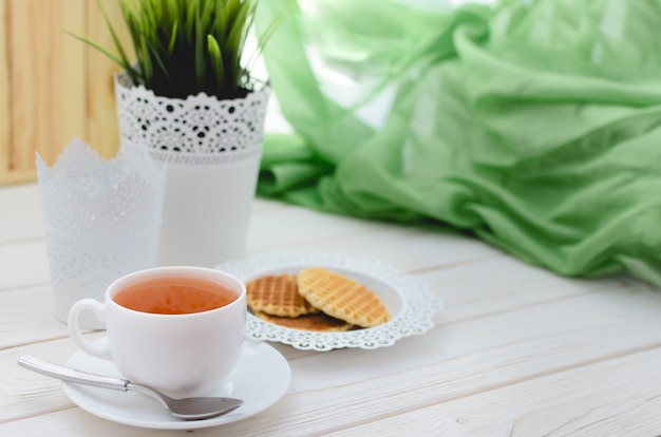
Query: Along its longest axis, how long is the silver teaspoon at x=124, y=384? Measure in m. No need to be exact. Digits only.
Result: 0.14
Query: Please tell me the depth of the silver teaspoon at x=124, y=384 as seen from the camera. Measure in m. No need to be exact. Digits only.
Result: 0.86
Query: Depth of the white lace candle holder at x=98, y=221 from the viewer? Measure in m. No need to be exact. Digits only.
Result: 0.99
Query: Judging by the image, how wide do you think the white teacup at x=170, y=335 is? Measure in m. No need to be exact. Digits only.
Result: 0.08
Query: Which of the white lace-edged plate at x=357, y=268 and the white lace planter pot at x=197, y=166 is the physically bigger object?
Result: white lace-edged plate
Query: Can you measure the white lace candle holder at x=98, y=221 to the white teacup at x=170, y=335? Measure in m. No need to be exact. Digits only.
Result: 0.18
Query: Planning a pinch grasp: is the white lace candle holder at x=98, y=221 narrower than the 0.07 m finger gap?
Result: no
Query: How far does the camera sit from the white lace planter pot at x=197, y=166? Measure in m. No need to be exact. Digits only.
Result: 1.09
